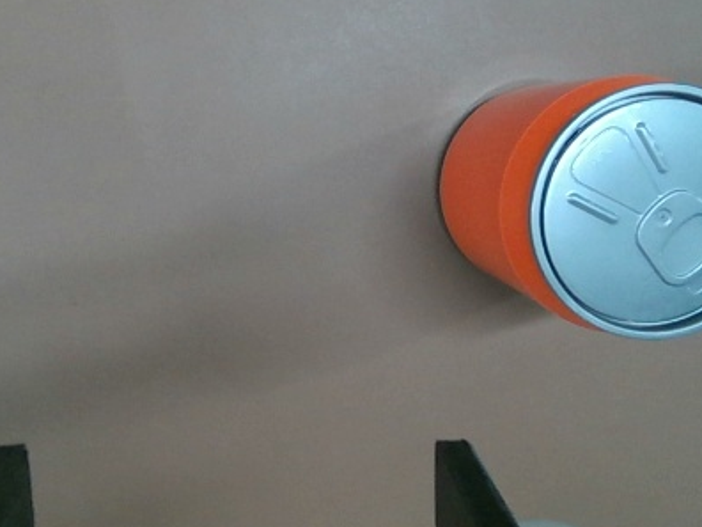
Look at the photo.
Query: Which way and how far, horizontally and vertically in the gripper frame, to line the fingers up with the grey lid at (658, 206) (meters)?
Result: 0.256 m to the right, then 0.025 m up
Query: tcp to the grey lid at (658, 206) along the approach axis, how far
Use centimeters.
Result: ~27.5 cm
